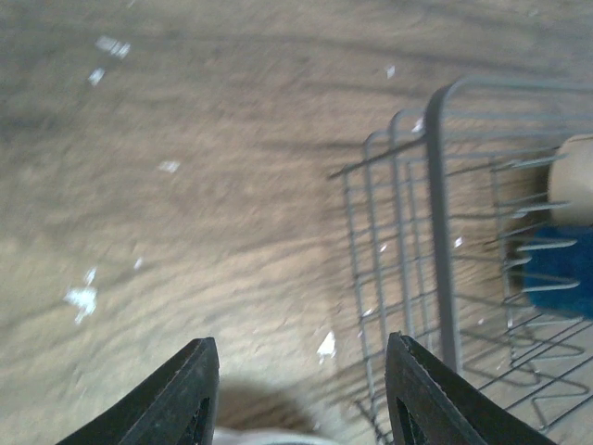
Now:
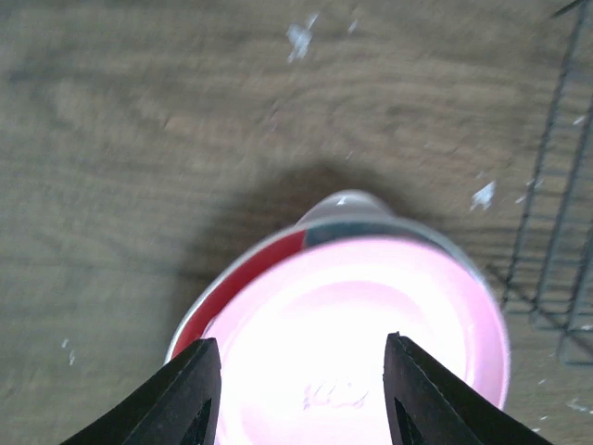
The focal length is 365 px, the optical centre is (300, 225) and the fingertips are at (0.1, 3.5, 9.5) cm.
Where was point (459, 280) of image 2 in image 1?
out of view
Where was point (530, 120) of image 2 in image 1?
[343, 265]
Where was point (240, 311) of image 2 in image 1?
out of view
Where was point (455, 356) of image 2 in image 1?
out of view
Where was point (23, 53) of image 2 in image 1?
out of view
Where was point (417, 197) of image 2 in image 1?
[265, 378]
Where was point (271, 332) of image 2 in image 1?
out of view
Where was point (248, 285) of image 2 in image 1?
out of view
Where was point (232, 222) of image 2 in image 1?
out of view
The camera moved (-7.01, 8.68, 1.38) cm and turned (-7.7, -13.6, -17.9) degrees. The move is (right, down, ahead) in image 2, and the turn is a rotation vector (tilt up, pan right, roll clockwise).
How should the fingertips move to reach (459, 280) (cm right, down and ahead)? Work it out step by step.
In image 1: out of view, so can't triangulate
Estimated depth ≈ 21.1 cm
Right of the camera = (x - centre x) × depth / focal length = (459 - 300) × 21.1 / 365 = 9.2 cm
Down from the camera = (y - centre y) × depth / focal length = (280 - 225) × 21.1 / 365 = 3.2 cm
From the fingertips = (right, down, depth) - fingertips = (9.2, 3.2, 21.1) - (0.1, 3.5, 9.5) = (9.1, -0.3, 11.6) cm
Would closing now pinch that exact spot? no
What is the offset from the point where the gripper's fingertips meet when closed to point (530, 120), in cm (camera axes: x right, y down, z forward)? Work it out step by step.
In image 1: (343, 265)
Lens distortion: small
With the camera's turn undone = (343, 265) rotated by (7.7, 13.6, 17.9) degrees = (425, 243)
Disparity in y = 243 - 120 = 123 px
Pixels from centre = 243 - 225 = 18 px
Depth = (focal length × move down - pixels from centre × move ahead) / disparity = (365 × 8.68 - 18 × 1.38) / 123 = (3168.2 - 24.84) / 123 = 3143.36 / 123 = 25.6 cm
Right of the camera ≈ 16.4 cm
Down from the camera ≈ -7.5 cm
From the fingertips = (right, down, depth) - fingertips = (16.4, -7.5, 25.6) - (0.1, 3.5, 9.5) = (16.3, -11.0, 16.1) cm
Would closing now pinch that exact spot? no
